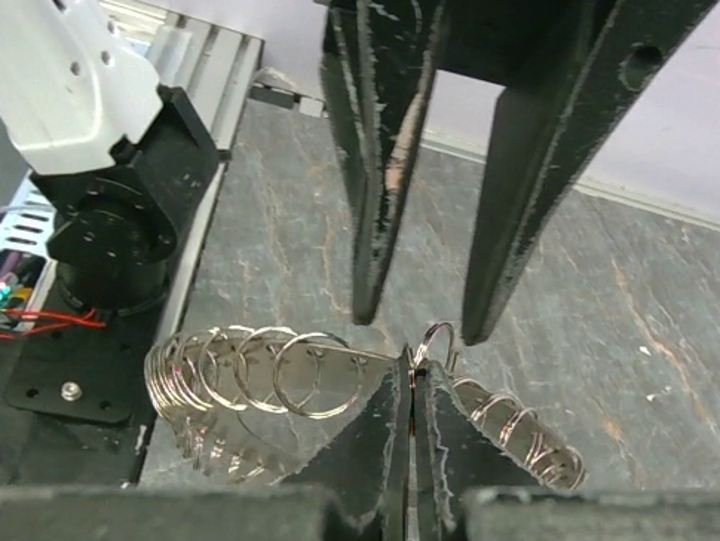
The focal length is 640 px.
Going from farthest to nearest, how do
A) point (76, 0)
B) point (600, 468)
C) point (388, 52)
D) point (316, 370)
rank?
point (600, 468) → point (76, 0) → point (316, 370) → point (388, 52)

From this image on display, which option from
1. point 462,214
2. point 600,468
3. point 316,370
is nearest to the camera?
point 316,370

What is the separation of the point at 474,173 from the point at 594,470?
0.300 meters

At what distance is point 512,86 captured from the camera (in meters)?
0.175

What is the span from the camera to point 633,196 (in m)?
0.674

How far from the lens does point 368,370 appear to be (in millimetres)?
161

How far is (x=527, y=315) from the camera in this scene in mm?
531

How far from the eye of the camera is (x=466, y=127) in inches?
26.42

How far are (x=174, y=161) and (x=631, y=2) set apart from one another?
275 millimetres

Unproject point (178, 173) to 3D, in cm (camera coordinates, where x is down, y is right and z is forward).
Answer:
(-5.1, -9.5, 35.4)

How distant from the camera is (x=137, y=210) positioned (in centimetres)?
33.8

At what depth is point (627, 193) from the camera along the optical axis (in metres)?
0.677

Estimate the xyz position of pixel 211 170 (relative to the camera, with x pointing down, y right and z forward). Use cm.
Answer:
(-5.7, -8.4, 38.3)

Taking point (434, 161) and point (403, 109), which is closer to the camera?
point (403, 109)

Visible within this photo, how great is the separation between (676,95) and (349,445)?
26.46 inches

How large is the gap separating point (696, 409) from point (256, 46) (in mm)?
525

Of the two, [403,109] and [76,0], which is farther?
[76,0]

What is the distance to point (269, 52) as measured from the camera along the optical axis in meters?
0.654

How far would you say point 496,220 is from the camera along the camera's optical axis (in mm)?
161

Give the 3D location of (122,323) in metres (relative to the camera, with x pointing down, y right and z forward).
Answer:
(0.034, -0.151, 0.425)

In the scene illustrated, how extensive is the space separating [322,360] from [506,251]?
0.177ft

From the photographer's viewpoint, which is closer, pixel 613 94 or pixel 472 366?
pixel 613 94

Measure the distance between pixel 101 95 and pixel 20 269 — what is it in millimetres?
186
